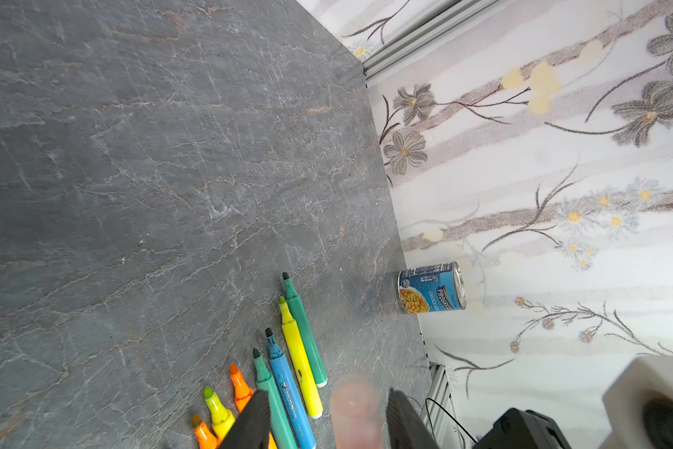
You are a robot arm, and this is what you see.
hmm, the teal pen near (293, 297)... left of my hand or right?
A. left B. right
A. left
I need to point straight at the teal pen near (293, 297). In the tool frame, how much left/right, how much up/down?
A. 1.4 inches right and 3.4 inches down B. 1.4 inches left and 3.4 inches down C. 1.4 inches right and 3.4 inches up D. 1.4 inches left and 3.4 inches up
B. 1.4 inches left and 3.4 inches down
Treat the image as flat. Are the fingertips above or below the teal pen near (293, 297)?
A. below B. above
A. below
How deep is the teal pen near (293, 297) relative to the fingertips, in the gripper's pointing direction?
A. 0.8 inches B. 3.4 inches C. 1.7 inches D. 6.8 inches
D. 6.8 inches
